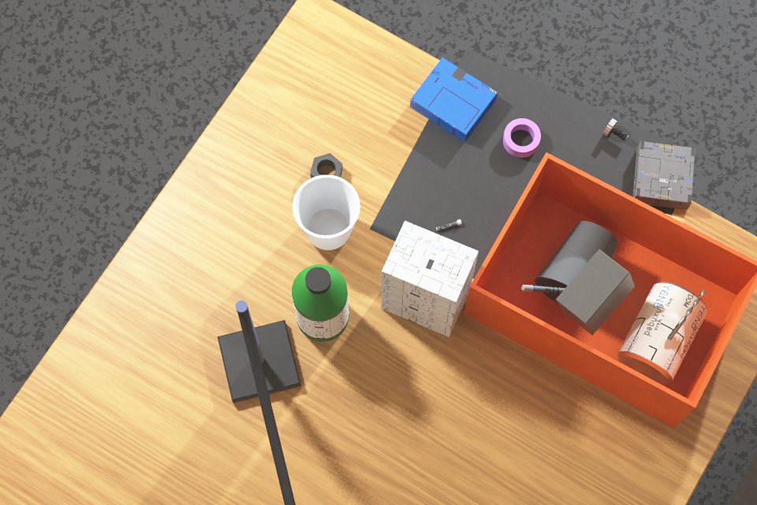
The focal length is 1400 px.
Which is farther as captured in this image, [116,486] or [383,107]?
[383,107]

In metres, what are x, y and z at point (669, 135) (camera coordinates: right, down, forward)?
(0.555, -0.223, 2.668)

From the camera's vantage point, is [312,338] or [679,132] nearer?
[312,338]

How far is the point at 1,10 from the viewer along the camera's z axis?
9.009 ft

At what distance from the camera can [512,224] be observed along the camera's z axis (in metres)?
1.75

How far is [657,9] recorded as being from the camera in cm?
275.2

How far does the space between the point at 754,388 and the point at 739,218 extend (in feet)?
1.06

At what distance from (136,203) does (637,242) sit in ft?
3.69

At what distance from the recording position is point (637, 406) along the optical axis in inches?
69.20

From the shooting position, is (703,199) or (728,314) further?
(703,199)

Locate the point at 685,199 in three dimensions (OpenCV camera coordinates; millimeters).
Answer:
(399, -69, 1822)

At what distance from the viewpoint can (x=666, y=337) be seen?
1.71 metres

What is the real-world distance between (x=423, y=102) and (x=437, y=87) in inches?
1.12

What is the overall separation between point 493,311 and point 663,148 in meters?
0.34

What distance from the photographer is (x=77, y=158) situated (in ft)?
8.69

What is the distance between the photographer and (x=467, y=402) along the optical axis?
1764mm

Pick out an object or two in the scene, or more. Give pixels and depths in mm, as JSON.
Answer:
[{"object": "cup", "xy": [326, 211], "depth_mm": 1839}]

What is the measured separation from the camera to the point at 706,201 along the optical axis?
2627 mm
